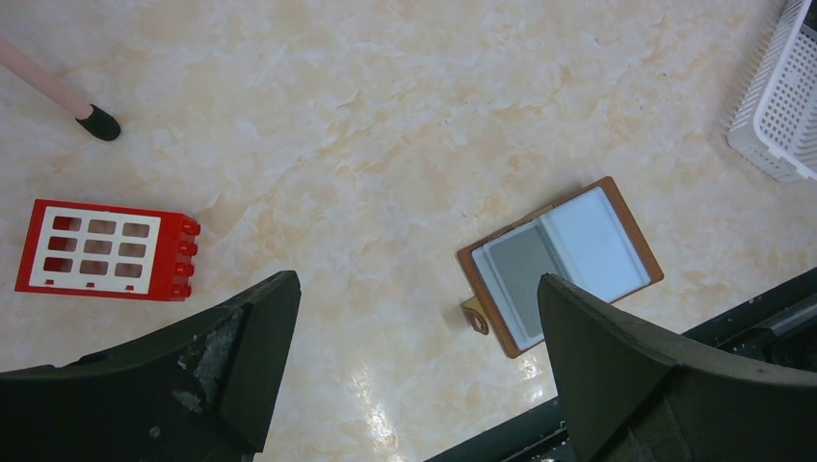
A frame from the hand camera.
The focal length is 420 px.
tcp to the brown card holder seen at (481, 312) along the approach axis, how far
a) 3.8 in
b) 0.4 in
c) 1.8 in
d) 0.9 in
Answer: a
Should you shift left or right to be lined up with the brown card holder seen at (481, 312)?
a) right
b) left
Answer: a
